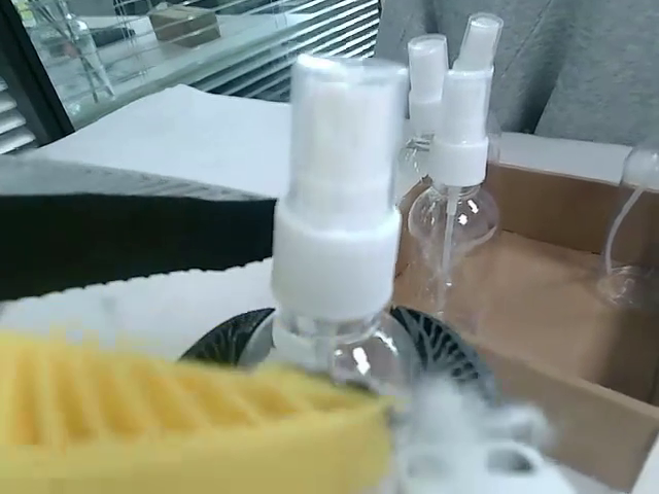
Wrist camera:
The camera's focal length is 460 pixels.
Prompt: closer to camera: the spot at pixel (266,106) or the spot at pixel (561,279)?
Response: spot at pixel (561,279)

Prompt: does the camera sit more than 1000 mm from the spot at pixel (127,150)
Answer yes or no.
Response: no

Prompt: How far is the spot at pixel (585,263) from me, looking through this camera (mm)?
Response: 299

